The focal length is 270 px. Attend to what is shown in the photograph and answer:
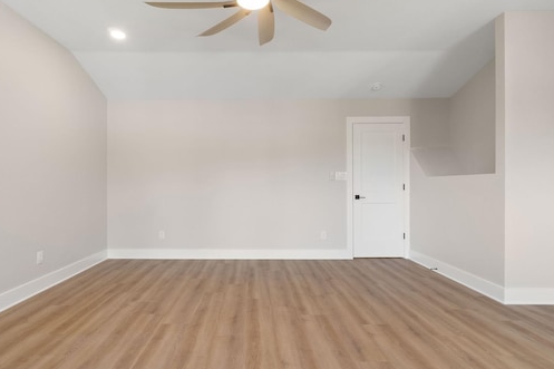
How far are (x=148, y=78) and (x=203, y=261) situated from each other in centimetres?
276

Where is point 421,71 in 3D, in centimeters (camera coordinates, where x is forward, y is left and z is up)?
(387, -191, 151)

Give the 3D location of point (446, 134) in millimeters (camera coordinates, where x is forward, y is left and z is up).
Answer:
(4505, -2584, 777)

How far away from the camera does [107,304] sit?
2.41m

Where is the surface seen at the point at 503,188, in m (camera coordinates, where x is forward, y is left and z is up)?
(2.83, -2.14, -0.04)

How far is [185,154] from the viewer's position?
4187 mm

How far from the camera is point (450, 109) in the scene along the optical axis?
4.46 m

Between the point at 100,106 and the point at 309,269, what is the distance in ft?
12.7

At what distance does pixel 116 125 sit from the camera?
13.3 ft

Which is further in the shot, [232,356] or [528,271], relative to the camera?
[528,271]

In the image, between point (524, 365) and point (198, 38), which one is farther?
point (198, 38)

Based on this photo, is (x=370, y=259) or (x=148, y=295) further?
(x=370, y=259)

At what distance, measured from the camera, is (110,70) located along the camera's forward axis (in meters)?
3.49

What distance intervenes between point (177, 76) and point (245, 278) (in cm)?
284

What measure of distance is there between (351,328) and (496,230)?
1856mm

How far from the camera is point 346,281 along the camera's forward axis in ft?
10.8

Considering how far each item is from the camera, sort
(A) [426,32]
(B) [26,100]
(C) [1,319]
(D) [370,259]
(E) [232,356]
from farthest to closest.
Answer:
(D) [370,259] → (A) [426,32] → (B) [26,100] → (C) [1,319] → (E) [232,356]

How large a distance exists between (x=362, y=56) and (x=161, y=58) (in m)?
2.55

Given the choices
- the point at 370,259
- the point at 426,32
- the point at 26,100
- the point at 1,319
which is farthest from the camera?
the point at 370,259

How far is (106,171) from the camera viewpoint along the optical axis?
13.2ft

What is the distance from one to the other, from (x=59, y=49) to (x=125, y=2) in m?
1.33

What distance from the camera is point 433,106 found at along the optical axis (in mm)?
4484

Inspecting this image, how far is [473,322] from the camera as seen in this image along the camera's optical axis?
2.37 metres
